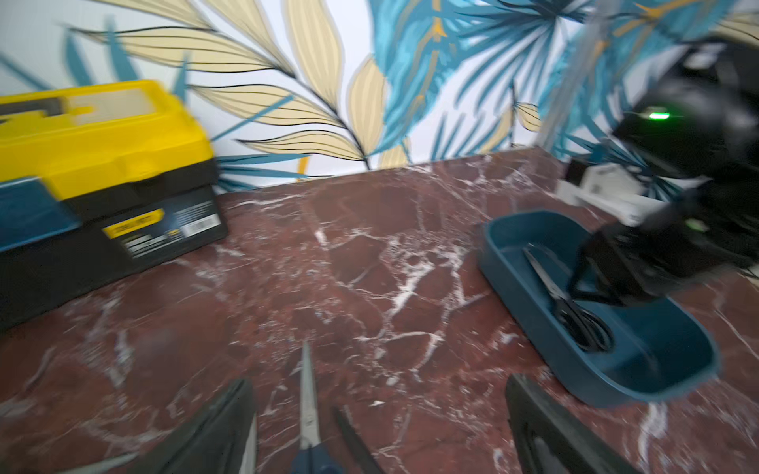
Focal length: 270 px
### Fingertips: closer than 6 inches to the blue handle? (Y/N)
N

